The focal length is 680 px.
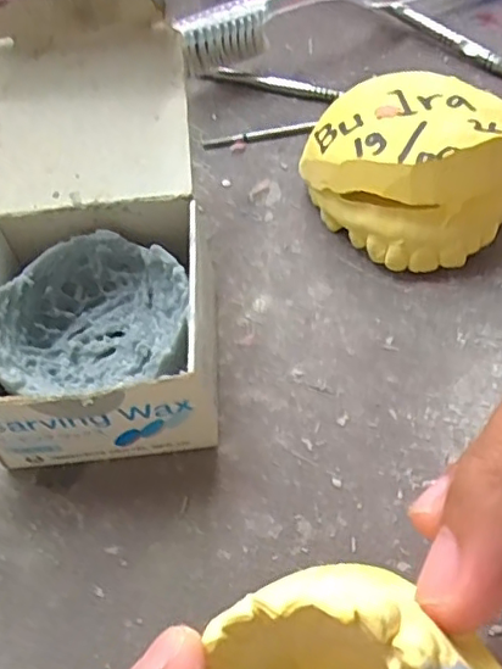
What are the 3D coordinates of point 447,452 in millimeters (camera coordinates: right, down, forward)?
(48, 29, 165)

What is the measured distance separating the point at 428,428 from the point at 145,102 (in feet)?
0.373

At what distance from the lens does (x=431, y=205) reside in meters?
0.178

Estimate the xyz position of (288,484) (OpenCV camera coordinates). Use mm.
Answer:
(9, 36, 164)

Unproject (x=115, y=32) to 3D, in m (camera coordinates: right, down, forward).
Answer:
(-0.036, -0.081, 0.182)

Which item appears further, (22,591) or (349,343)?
(349,343)

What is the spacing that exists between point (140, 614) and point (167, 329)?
0.066 m

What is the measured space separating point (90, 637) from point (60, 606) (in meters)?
0.010

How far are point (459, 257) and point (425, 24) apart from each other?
11.5 centimetres

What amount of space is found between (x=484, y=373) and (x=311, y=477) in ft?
0.174

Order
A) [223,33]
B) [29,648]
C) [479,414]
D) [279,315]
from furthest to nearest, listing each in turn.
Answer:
[223,33]
[279,315]
[479,414]
[29,648]

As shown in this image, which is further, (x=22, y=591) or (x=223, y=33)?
(x=223, y=33)

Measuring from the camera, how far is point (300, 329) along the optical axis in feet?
0.620

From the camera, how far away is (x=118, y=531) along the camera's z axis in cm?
16.2

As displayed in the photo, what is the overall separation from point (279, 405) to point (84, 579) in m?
0.062

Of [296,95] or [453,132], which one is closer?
[453,132]

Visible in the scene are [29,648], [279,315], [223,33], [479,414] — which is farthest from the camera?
[223,33]

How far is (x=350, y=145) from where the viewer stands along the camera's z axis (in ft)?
0.611

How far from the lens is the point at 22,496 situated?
0.169 meters

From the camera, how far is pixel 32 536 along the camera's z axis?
16.3cm

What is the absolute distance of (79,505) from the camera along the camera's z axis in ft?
0.547

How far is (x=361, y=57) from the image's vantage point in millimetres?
257

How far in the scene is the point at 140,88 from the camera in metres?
0.184
